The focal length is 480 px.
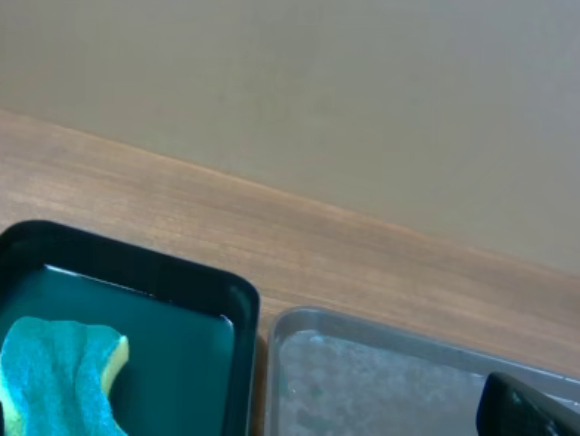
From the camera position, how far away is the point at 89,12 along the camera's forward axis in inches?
20.51

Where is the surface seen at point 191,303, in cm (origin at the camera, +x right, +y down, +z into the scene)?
(-7.7, 6.6, 36.2)

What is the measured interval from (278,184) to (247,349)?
1.077 feet

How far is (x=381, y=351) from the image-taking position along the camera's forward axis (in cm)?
40.0

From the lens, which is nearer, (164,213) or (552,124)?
(164,213)

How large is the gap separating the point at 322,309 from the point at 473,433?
13.9 centimetres

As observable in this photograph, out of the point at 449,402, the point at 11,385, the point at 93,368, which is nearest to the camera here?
the point at 11,385

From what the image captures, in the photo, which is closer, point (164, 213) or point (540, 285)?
point (164, 213)

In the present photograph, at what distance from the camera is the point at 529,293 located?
593mm

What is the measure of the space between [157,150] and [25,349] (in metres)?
0.392

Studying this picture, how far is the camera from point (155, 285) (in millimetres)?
355

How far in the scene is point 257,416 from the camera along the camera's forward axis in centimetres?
30.2

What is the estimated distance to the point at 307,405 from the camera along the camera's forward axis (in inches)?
12.71

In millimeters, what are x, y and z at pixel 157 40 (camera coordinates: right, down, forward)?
(-152, -202, 537)

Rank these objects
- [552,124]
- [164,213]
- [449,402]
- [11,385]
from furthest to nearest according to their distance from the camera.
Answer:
1. [552,124]
2. [164,213]
3. [449,402]
4. [11,385]

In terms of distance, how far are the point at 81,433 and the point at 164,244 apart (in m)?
0.234

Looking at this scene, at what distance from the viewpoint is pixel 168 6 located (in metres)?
0.520

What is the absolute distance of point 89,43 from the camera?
0.537m

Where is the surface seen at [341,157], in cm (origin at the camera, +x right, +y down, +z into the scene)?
(6.2, -7.5, 60.5)

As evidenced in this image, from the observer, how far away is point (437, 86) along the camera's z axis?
0.566 meters

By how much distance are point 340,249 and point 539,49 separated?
11.98 inches

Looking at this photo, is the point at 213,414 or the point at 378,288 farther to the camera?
the point at 378,288

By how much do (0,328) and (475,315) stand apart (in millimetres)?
437
